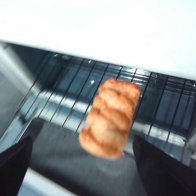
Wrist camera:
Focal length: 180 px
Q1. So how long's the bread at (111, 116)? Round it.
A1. 0.10m.

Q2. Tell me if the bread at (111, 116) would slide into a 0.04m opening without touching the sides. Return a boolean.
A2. False

